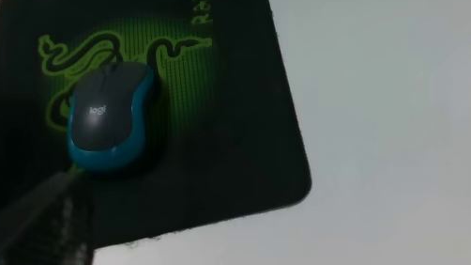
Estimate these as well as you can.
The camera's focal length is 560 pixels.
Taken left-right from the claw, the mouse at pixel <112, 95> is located 13 cm to the left.
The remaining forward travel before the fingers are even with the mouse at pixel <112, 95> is 27 cm.
